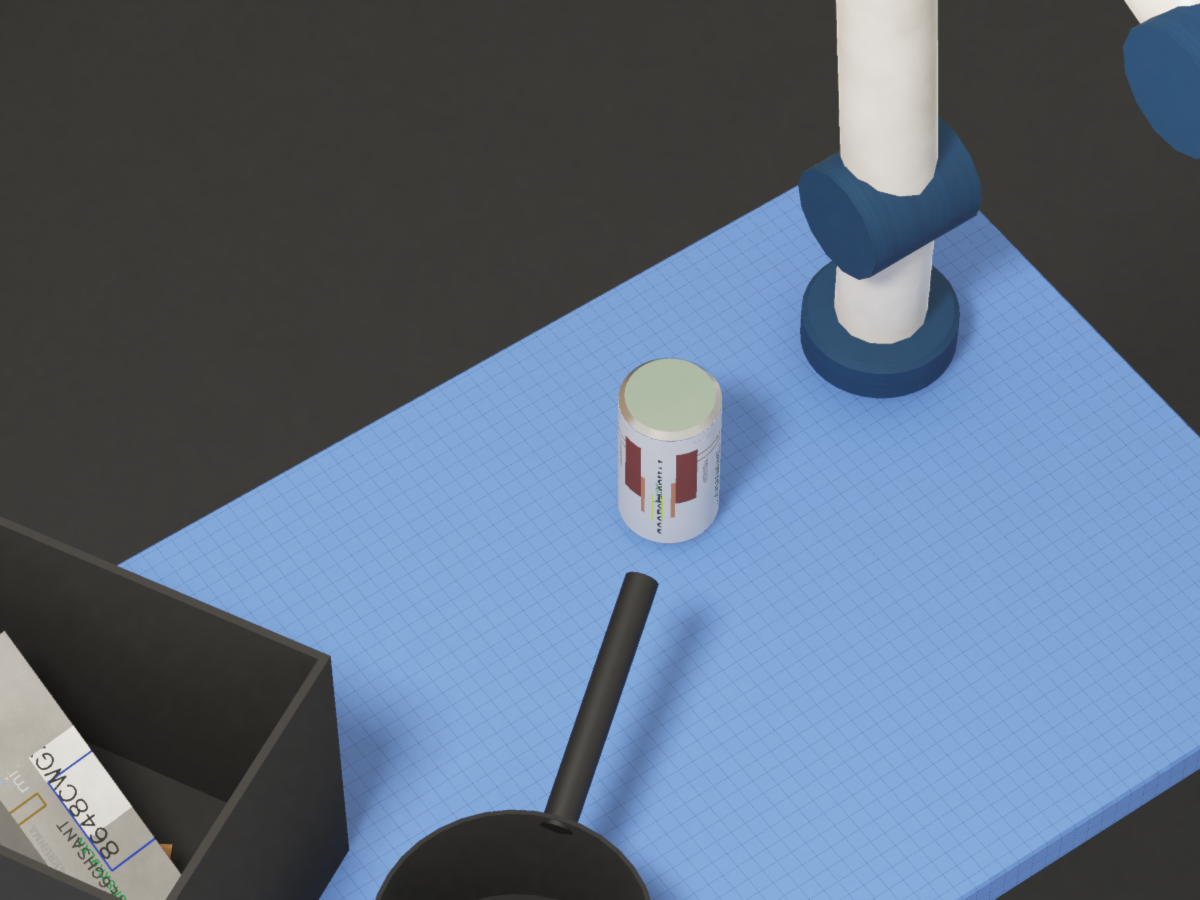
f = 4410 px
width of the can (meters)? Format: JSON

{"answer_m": 0.07}

